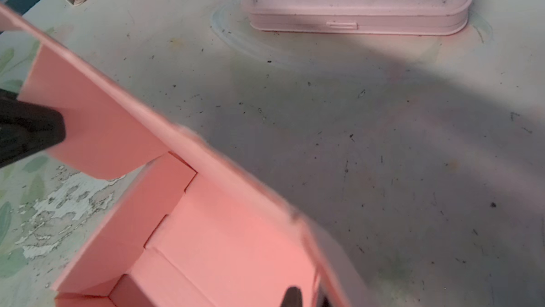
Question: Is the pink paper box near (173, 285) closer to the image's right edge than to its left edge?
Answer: no

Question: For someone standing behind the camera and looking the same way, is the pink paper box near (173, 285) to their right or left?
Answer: left

